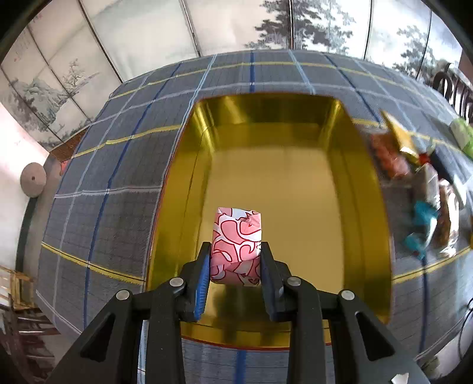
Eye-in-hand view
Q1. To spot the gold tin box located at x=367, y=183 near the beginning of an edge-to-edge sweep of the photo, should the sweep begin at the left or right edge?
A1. right

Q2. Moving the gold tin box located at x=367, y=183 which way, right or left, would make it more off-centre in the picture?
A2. right

